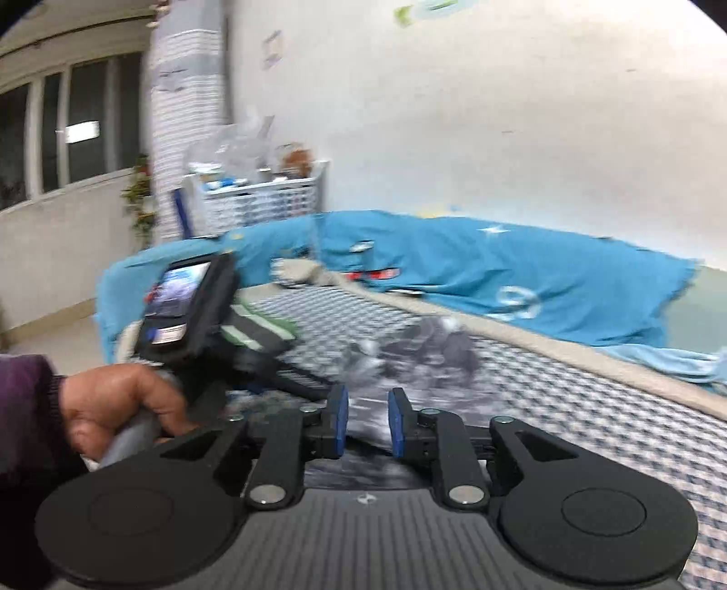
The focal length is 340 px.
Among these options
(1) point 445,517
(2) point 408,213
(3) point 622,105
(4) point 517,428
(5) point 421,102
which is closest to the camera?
(1) point 445,517

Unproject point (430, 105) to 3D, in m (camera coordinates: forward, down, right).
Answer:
(0.634, -0.464, 0.139)

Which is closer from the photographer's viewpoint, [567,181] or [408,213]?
[567,181]

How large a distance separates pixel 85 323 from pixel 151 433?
2.706 meters

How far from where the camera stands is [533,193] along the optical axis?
53.7 centimetres

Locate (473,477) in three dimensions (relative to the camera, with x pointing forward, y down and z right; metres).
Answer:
(0.062, 0.033, 0.022)

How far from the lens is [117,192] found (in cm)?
205.5

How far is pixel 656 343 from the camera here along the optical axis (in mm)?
340

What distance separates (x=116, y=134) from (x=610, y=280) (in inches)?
124.23

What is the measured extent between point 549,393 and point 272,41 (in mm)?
1476

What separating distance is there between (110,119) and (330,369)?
296.9 centimetres

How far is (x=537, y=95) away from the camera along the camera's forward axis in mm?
456

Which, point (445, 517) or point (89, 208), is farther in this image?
point (89, 208)

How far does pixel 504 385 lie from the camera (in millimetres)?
405

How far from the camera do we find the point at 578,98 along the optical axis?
1.317 feet

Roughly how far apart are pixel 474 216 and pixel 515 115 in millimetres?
227

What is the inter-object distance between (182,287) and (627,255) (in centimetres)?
54.2

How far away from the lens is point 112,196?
2.031m

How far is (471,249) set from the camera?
57.3cm

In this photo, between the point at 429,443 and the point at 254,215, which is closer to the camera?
the point at 429,443

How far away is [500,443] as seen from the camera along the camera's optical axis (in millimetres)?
77

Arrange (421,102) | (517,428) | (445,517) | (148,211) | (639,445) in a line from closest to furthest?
(445,517) < (517,428) < (639,445) < (421,102) < (148,211)

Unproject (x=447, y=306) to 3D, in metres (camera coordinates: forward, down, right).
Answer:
(0.599, -0.019, 0.143)
